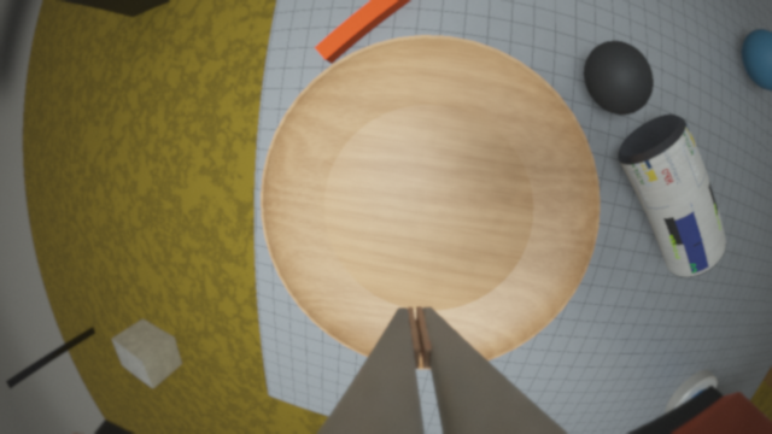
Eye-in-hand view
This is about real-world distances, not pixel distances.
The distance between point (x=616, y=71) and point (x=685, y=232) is 12.7 centimetres.
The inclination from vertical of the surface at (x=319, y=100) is 57 deg.
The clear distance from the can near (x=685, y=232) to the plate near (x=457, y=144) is 2.5 centimetres.
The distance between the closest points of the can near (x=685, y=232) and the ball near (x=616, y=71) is 1.9 centimetres.
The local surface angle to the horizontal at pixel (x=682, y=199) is 28 deg.
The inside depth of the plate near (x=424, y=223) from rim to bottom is 2.5 centimetres.
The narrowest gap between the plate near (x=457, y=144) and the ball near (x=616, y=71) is 2.4 centimetres.
